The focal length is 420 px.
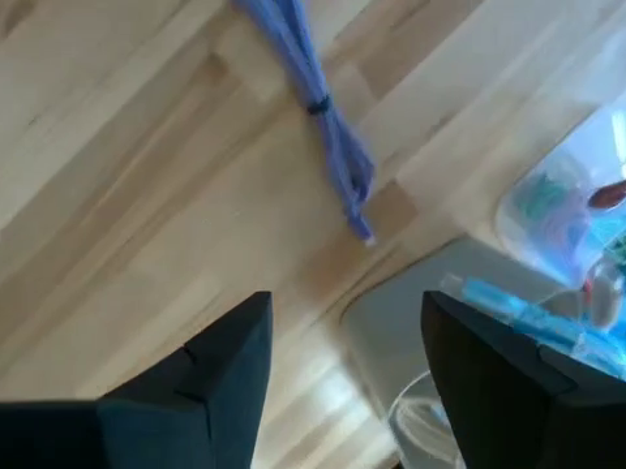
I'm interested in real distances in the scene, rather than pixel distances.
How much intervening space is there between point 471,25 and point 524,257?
0.532ft

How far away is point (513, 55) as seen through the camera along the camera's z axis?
25.3cm

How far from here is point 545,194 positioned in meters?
0.294

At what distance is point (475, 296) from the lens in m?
0.232

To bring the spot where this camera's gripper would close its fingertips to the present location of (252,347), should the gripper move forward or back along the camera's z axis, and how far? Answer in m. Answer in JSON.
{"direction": "back", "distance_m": 0.027}

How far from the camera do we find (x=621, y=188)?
25.8cm

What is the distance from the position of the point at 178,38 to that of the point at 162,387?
0.163 metres

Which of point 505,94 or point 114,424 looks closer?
point 114,424

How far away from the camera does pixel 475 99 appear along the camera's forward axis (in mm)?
257

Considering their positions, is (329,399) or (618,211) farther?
(329,399)

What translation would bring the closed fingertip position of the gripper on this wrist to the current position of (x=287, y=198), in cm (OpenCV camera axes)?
(-2.5, -3.9, 12.8)

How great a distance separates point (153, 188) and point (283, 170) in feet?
0.220

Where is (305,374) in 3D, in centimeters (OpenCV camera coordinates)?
(-0.5, 10.4, 31.4)

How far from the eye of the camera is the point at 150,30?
17.3cm

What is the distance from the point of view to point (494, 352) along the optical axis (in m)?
0.071

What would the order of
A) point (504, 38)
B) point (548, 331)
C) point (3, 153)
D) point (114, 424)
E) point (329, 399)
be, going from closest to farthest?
point (114, 424), point (3, 153), point (548, 331), point (504, 38), point (329, 399)

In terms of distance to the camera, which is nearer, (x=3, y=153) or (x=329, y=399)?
(x=3, y=153)

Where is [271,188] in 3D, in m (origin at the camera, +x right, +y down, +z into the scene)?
(-0.022, -0.025, 0.231)

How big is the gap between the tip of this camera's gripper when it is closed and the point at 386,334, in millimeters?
161

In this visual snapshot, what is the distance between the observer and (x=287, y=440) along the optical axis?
1.127ft

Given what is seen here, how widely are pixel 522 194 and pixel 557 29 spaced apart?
10.9 cm

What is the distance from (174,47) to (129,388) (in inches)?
6.32

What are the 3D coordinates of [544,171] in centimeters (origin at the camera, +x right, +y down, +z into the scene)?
(16.8, -4.6, 30.5)

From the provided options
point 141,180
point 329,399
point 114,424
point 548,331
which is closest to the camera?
point 114,424

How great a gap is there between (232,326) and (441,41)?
0.210 metres

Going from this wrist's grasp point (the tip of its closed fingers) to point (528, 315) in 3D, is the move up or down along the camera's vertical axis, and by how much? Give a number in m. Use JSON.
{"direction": "down", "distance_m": 0.025}

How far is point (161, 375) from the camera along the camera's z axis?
0.064m
